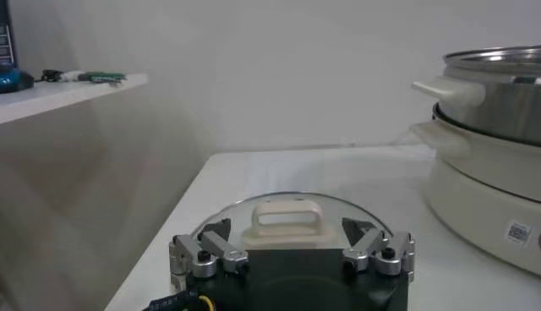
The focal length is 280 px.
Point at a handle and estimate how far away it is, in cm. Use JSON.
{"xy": [461, 93], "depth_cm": 29.2}
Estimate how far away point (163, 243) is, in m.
0.396
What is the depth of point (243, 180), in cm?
56.2
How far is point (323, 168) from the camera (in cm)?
58.1
